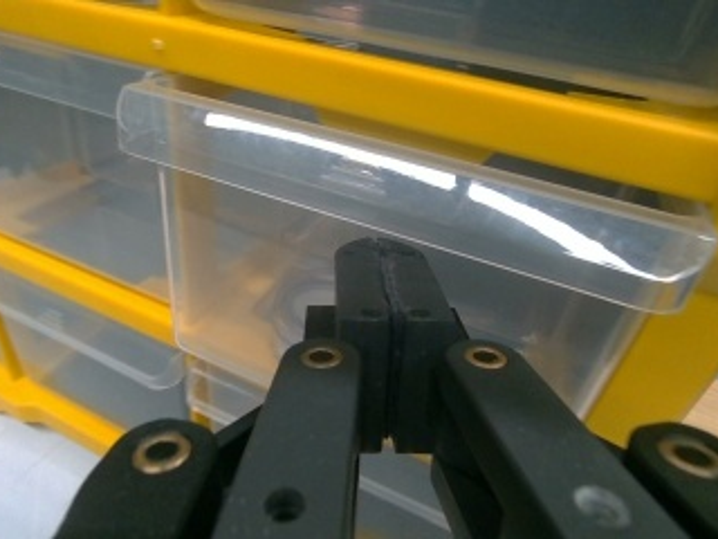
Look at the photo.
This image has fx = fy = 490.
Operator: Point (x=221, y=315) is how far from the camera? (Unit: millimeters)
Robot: 159 mm
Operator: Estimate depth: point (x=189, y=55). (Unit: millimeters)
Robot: 112 mm
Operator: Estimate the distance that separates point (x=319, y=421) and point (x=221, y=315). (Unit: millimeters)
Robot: 107 mm
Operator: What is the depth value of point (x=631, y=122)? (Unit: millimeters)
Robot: 87 mm
